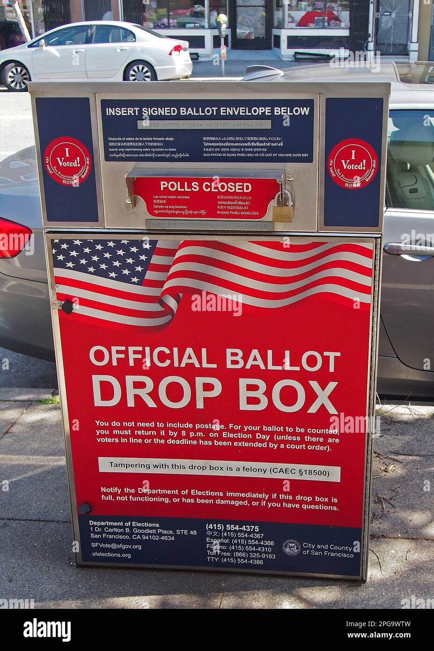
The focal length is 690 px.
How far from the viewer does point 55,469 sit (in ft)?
12.2

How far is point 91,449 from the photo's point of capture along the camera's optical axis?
9.20 feet

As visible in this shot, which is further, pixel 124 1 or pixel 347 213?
pixel 124 1

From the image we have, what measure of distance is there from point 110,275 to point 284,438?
915 millimetres

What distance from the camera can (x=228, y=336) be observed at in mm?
2613

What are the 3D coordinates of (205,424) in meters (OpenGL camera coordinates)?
(-0.04, -0.39, -2.72)

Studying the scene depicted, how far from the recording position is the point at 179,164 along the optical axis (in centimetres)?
245

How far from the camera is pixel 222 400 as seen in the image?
2678 mm

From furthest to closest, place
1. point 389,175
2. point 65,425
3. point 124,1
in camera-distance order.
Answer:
point 124,1 > point 389,175 > point 65,425

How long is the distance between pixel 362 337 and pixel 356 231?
0.39m

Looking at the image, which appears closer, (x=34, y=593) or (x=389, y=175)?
(x=34, y=593)

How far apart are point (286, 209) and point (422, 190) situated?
1935mm

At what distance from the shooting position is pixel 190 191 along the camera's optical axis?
246 cm

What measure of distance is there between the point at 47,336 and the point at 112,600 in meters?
2.01

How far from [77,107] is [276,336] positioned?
110cm

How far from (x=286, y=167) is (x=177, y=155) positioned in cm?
39

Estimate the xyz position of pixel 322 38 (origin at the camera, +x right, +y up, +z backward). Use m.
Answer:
(3.61, 9.84, -23.67)

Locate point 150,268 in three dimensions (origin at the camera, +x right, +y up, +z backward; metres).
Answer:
(-0.25, 0.21, -2.59)

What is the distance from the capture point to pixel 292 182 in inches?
95.0

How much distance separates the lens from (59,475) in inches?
144

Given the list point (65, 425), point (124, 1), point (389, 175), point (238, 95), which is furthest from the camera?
point (124, 1)

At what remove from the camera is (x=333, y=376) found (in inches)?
102

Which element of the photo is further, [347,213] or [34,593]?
[34,593]
